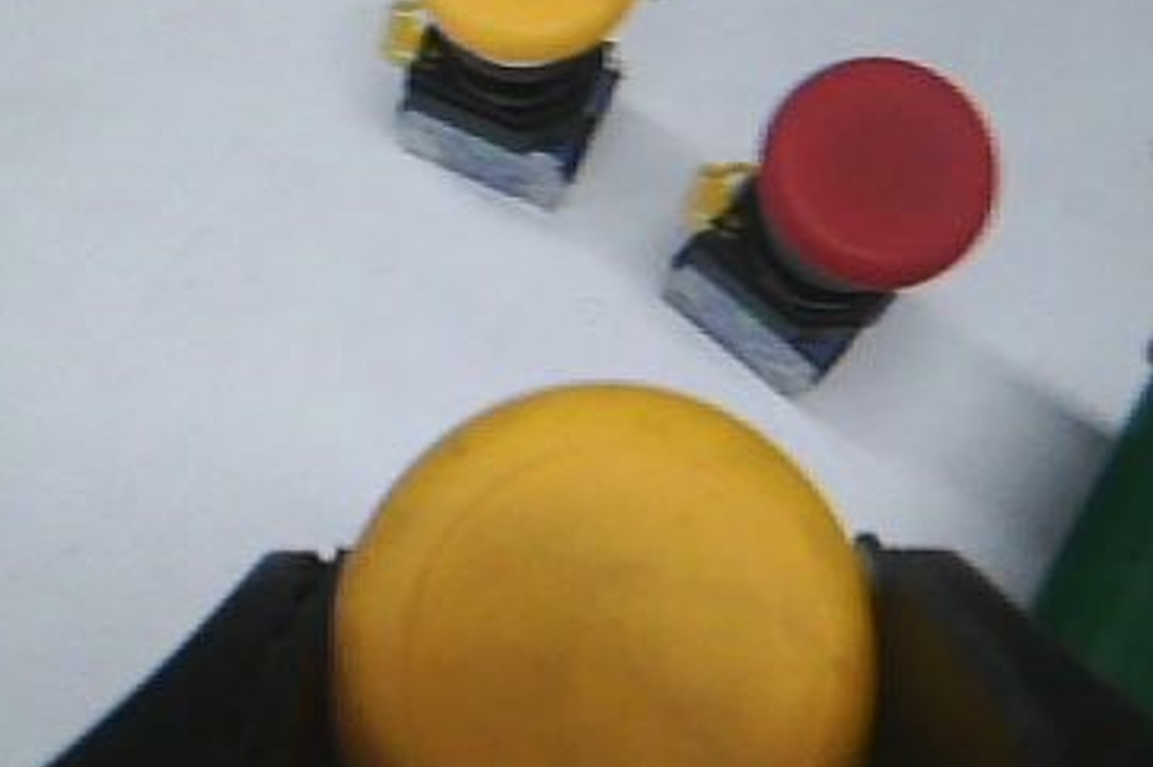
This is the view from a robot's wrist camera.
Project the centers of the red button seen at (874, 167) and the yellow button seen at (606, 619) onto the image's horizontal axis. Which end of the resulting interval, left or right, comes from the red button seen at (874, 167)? Right
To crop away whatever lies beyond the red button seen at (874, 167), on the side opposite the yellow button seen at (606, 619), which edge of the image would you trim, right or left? Right
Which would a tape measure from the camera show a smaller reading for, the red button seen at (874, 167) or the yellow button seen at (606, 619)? The yellow button
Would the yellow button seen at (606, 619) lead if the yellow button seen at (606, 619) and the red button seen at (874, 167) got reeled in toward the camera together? Yes
